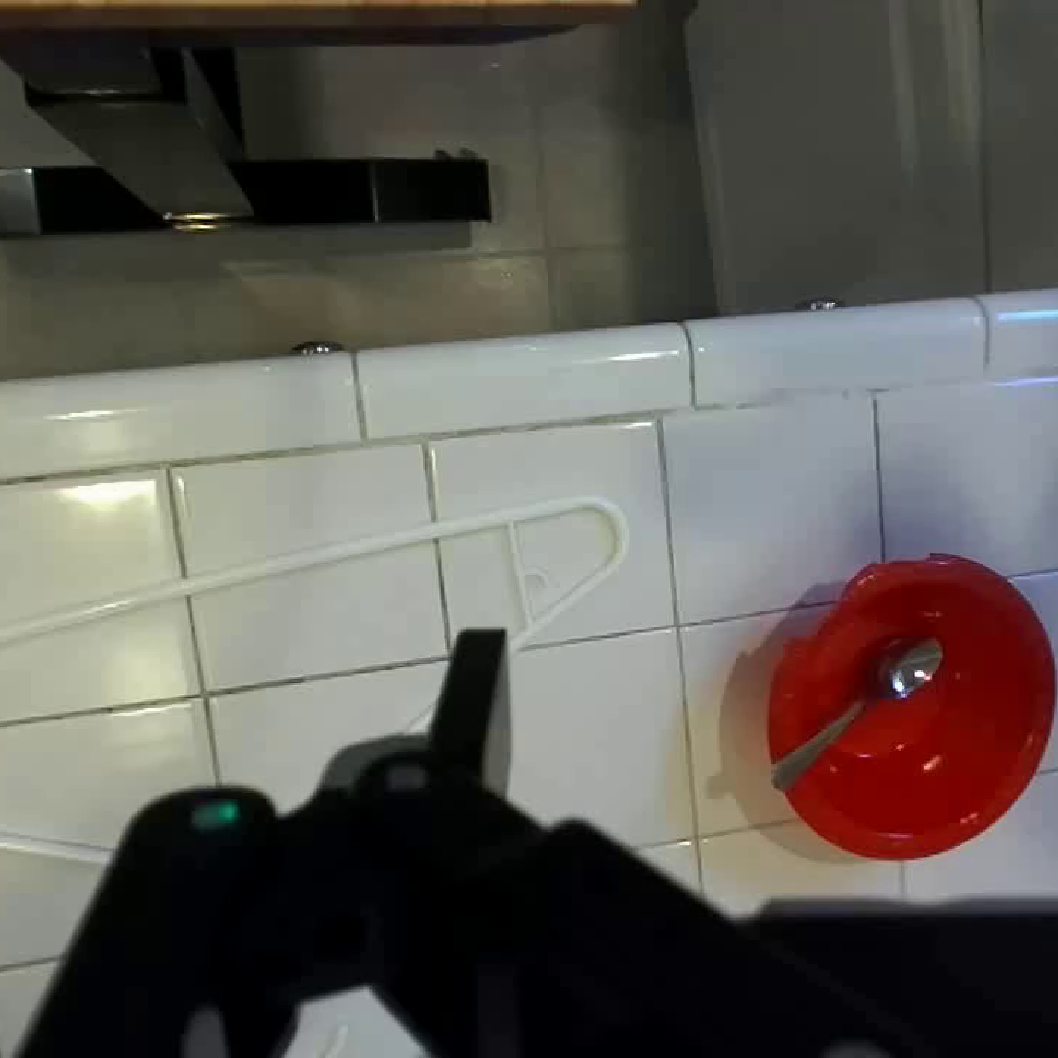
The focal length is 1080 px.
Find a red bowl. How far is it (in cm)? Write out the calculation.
Pixel: (976, 750)
Edge pixels: (802, 820), (1027, 600)
Apparent size = sqrt((1027 - 802)^2 + (820 - 600)^2) = 315 px
True size ≈ 15.3 cm
Depth = focal length * true size / apparent size = 1080 * 15.3 / 315 = 52.5 cm
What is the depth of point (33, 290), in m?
1.20
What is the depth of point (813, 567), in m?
0.53
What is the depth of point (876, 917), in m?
0.10
